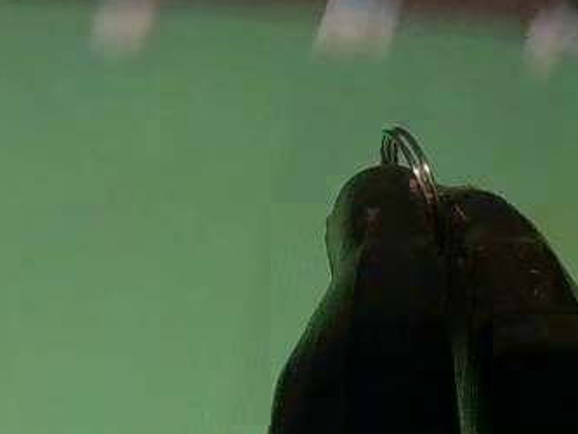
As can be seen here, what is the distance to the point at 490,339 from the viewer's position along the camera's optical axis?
0.06 m

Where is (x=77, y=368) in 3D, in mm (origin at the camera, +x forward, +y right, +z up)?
(285, -80, -57)

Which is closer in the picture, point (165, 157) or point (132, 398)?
point (132, 398)

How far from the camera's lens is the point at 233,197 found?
1.101ft

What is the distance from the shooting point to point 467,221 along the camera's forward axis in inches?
3.16

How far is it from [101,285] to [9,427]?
63 millimetres

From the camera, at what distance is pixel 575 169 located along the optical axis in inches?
13.03

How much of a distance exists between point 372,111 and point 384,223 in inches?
11.74

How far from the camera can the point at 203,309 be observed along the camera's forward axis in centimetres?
29.7

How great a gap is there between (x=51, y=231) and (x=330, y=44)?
0.18 metres

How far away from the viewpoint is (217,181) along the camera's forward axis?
1.126 feet

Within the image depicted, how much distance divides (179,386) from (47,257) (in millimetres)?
91

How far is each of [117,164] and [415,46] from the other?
17.9 cm

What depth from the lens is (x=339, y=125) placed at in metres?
0.36

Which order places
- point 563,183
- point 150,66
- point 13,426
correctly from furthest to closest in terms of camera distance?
point 150,66
point 563,183
point 13,426

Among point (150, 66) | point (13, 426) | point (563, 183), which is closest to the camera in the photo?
point (13, 426)

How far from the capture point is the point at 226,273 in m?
0.31

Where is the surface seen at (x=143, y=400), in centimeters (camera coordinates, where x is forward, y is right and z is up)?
(27.4, -5.3, -6.7)

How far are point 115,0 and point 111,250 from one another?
200 millimetres

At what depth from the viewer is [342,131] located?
360 mm

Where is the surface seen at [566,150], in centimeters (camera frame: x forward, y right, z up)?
(34.0, 13.9, 3.3)

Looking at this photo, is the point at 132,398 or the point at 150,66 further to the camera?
the point at 150,66
